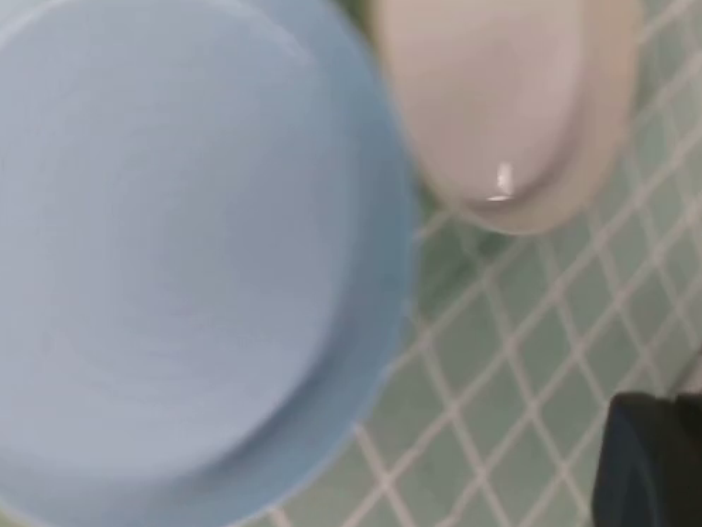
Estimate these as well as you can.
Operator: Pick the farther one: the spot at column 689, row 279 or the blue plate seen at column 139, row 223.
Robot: the spot at column 689, row 279
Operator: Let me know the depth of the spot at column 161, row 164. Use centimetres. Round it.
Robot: ~31 centimetres
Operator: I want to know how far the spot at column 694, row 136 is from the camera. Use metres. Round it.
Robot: ~0.54 metres
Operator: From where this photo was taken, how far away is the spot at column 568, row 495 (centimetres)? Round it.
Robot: ~46 centimetres
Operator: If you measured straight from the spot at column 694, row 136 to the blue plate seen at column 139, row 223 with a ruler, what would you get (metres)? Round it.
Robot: ~0.39 metres
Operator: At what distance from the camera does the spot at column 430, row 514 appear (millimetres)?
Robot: ~403 millimetres
